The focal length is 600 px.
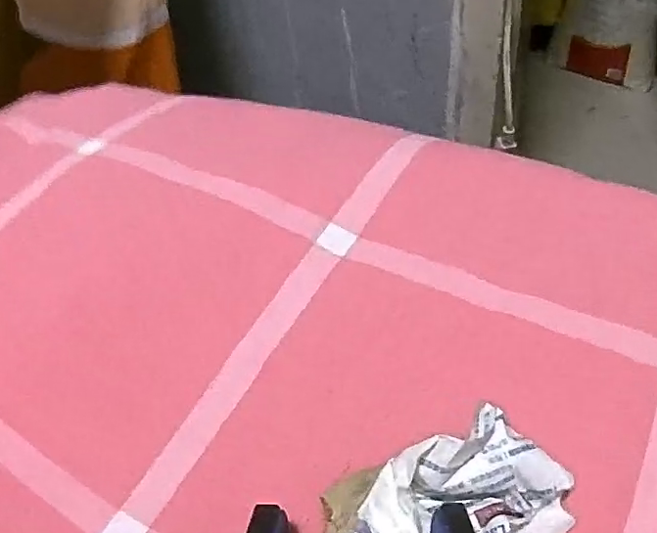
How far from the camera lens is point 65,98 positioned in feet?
0.85

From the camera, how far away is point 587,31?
1.23m

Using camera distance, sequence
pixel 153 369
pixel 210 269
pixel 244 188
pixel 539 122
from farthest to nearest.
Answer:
pixel 539 122
pixel 244 188
pixel 210 269
pixel 153 369

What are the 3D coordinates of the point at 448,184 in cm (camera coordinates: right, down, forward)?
(3.9, -2.8, 19.5)

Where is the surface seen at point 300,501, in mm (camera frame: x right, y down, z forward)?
(-6, 51, 123)

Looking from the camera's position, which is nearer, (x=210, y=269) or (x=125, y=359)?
(x=125, y=359)

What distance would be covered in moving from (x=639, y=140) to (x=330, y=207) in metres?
1.14

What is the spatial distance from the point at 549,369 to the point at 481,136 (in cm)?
47.7

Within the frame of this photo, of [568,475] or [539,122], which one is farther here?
[539,122]

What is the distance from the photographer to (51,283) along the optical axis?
0.555 feet

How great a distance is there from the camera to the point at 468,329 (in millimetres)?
153

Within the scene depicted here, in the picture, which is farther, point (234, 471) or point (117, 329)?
point (117, 329)

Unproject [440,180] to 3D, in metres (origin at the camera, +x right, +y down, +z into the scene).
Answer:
(0.037, -0.029, 0.196)

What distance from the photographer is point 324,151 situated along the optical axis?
21.0 cm

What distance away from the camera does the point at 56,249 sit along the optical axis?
0.583 ft

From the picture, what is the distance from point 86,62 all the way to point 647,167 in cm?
101.1

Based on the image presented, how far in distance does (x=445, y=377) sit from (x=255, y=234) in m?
0.07

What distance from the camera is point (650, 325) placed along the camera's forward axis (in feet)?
0.49

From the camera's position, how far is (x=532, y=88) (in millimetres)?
1256

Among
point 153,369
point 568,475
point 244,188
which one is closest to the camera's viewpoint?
point 568,475

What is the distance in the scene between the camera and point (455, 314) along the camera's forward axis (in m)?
0.16

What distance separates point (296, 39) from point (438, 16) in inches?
5.60

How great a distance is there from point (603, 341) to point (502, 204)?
0.192 ft
